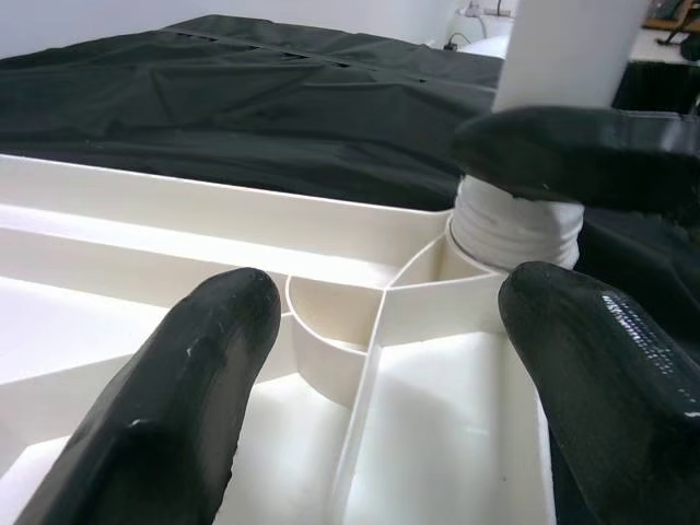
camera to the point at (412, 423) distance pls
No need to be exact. ~0.14 meters
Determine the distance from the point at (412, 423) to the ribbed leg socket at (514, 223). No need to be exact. ~0.08 meters
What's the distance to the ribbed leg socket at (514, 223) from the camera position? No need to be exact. ~0.16 meters
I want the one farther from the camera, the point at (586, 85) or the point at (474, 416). the point at (474, 416)
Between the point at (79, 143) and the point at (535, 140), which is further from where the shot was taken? the point at (79, 143)
